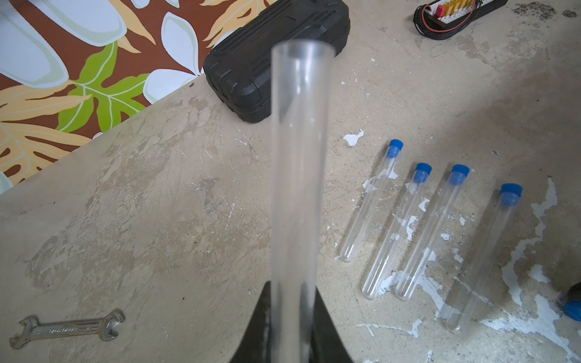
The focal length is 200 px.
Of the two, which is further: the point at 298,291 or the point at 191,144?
the point at 191,144

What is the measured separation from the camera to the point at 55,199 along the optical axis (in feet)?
1.139

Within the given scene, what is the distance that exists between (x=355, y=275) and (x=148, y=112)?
45.9 centimetres

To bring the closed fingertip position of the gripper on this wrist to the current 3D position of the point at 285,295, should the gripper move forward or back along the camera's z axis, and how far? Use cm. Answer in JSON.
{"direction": "back", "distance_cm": 2.7}

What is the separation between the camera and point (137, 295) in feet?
0.824

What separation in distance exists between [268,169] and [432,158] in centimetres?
21.9

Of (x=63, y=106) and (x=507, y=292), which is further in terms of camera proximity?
(x=63, y=106)

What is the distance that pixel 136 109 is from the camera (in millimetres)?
426

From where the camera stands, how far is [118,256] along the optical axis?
0.917 feet

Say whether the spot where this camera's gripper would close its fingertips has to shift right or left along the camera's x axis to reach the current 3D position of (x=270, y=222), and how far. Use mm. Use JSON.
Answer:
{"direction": "left", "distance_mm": 25}

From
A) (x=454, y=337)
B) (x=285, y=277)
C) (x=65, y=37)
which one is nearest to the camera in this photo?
(x=285, y=277)

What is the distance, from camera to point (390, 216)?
240 mm

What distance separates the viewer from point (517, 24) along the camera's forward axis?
1.101 feet

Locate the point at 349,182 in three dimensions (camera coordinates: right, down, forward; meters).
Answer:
(0.079, 0.005, 0.267)

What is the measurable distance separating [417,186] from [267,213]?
19.0cm

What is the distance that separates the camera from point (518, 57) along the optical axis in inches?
12.06

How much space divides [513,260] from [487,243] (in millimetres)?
23

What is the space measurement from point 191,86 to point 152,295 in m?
0.357

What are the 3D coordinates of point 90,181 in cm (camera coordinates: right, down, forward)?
(-34.5, 0.4, 35.2)

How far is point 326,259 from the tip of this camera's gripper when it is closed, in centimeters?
14.7

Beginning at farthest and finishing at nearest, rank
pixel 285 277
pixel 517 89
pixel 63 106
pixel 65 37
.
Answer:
1. pixel 63 106
2. pixel 65 37
3. pixel 517 89
4. pixel 285 277

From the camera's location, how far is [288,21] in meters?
0.338

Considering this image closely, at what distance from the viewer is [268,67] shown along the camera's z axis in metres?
0.294

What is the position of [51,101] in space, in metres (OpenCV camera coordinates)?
(-0.406, -0.124, 0.347)

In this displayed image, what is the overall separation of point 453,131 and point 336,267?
0.231 metres

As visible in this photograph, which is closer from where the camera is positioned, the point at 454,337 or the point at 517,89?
the point at 454,337

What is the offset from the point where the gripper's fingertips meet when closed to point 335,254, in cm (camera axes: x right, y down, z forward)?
(5.2, 3.0, 13.7)
